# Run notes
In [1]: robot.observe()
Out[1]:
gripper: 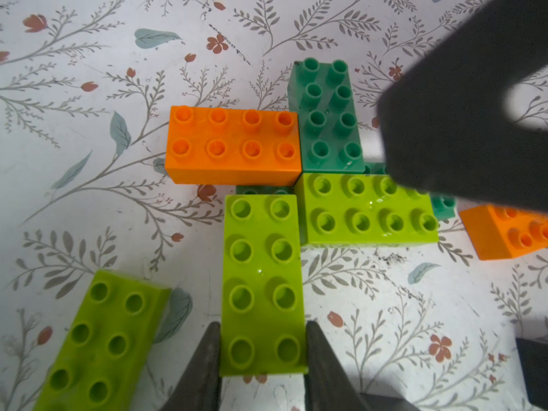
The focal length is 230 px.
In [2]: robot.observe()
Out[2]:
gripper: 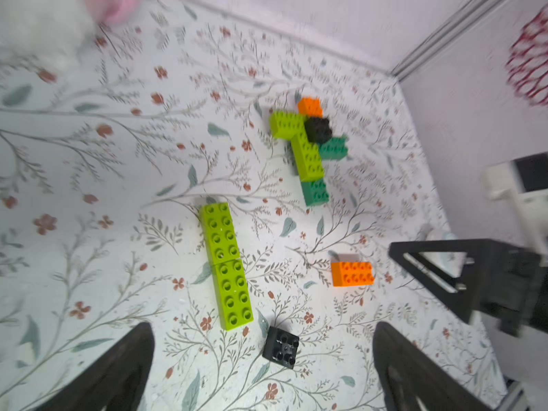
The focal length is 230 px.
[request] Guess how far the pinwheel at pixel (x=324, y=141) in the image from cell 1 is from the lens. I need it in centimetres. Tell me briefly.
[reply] Around 11.3 centimetres.
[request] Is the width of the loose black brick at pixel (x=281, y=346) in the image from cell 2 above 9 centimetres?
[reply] no
